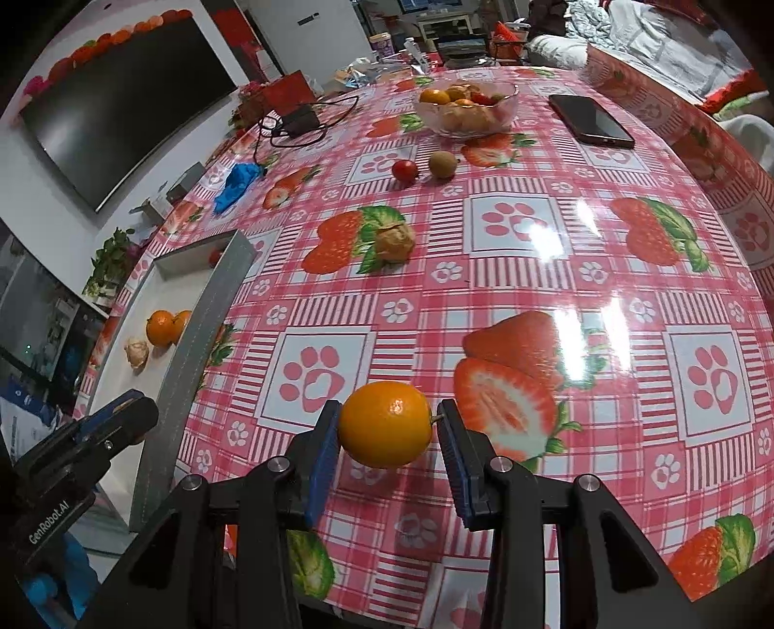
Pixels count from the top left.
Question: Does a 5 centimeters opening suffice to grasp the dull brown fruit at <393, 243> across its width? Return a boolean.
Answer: True

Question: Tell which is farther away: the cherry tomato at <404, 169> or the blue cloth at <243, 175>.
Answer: The blue cloth.

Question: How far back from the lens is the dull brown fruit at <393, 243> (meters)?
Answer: Approx. 0.187 meters.

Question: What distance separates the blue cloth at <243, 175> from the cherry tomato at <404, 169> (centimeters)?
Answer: Approx. 29.4 centimeters.

